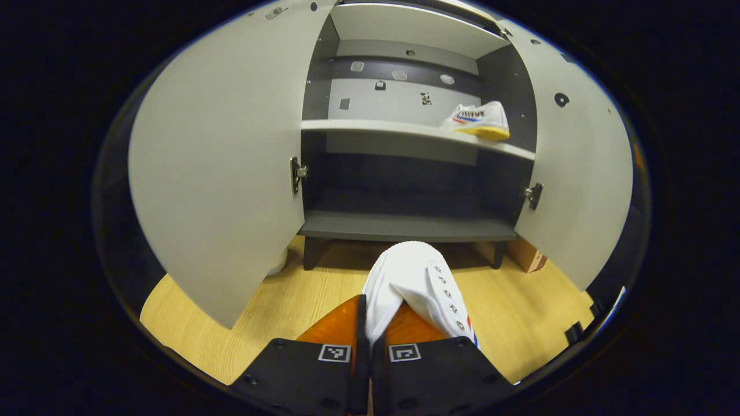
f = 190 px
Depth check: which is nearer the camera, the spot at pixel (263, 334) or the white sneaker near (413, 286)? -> white sneaker near (413, 286)
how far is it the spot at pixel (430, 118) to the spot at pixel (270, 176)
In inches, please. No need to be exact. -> 20
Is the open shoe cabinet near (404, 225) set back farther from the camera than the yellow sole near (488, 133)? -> Yes
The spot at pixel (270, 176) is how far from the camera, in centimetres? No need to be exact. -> 19
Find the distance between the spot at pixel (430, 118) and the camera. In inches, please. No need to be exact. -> 19
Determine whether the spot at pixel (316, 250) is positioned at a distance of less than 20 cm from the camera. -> No
